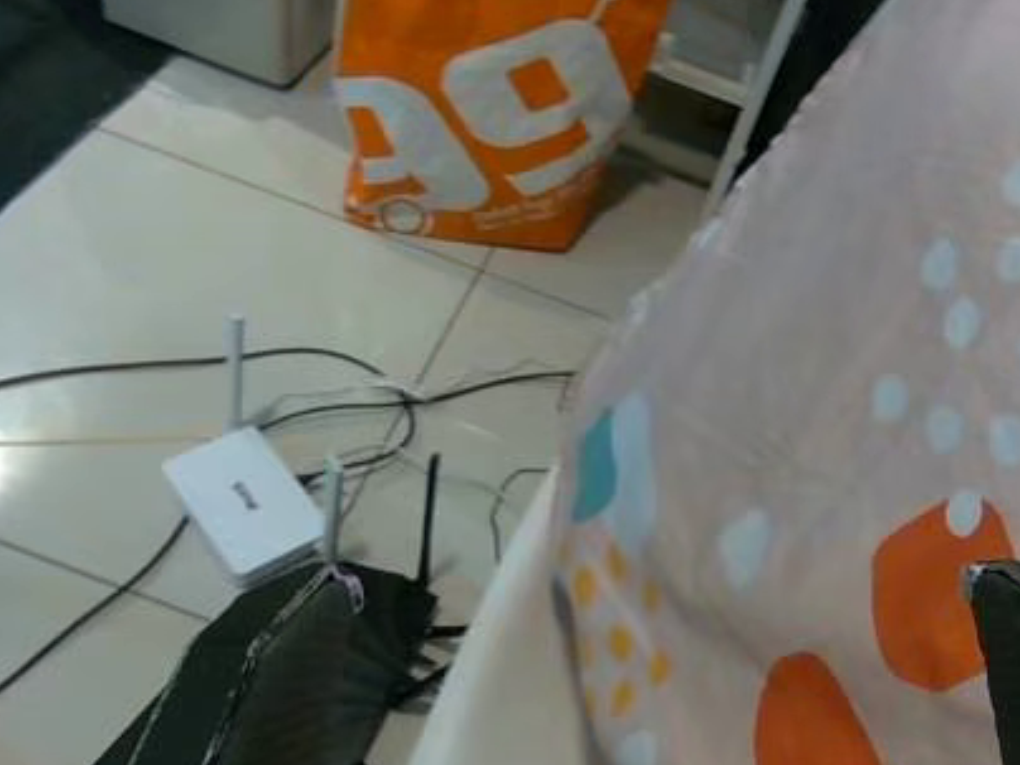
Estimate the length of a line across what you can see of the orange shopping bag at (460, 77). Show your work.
Real size ≈ 31.9 cm
Endpoints: (342, 59), (629, 104)
Apparent size = sqrt((629 - 342)^2 + (104 - 59)^2) = 291 px
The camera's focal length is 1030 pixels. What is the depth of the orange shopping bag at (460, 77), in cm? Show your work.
Depth = focal length * real size / apparent size = 1030 * 31.9 / 291 = 112.9 cm
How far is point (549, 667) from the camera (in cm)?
53.7
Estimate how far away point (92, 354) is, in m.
1.061
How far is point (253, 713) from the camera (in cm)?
8.3
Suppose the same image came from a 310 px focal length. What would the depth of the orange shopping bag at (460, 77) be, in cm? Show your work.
Depth = focal length * real size / apparent size = 310 * 31.9 / 291 = 34.0 cm
